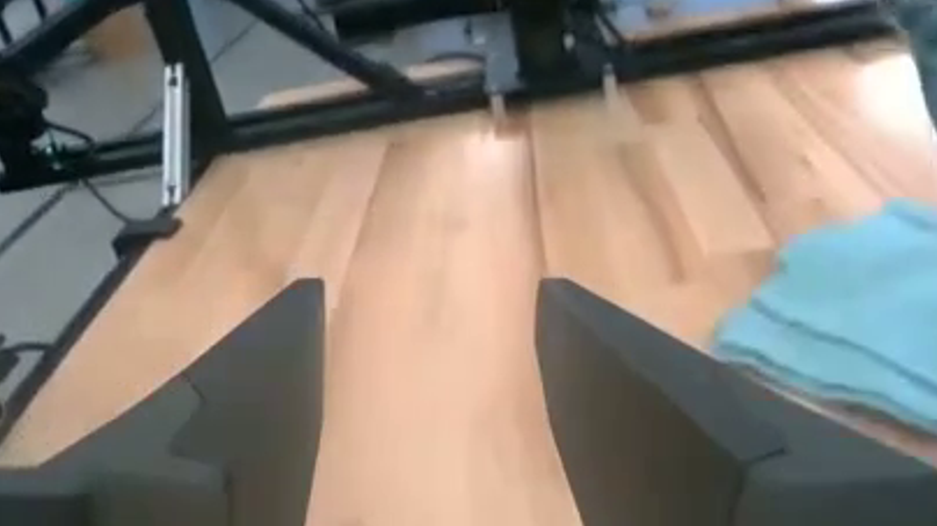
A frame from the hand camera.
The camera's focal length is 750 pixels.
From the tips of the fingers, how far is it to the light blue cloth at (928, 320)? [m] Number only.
0.348
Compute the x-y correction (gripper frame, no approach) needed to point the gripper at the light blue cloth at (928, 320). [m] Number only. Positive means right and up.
(0.249, -0.130)
